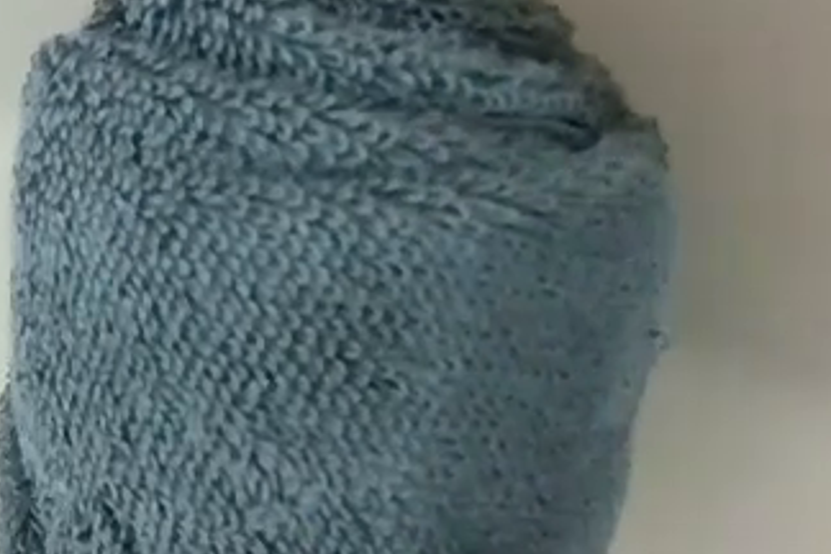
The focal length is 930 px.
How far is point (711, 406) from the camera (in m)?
0.14
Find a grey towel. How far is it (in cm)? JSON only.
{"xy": [342, 221], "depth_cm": 7.4}
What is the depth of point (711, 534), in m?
0.14
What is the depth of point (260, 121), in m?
0.08
